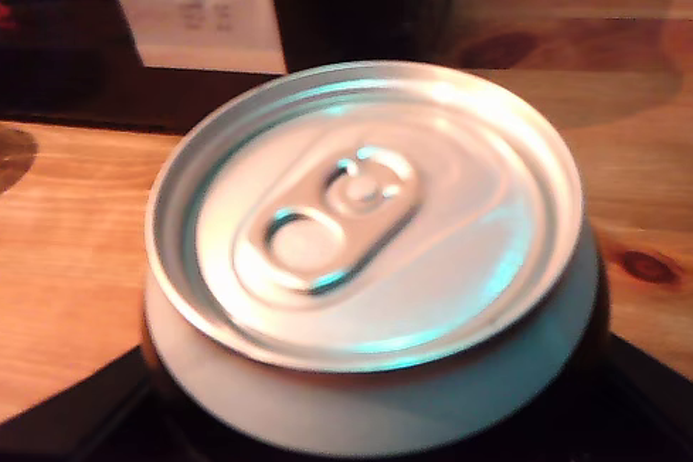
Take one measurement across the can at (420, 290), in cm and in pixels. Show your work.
Actual span ≈ 5.7 cm
Edge pixels: (147, 287), (607, 293)
Span in pixels = sqrt((607 - 147)^2 + (293 - 287)^2) = 460 px
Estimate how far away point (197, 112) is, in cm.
26.8
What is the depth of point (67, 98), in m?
0.281
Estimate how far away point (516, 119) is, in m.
0.087
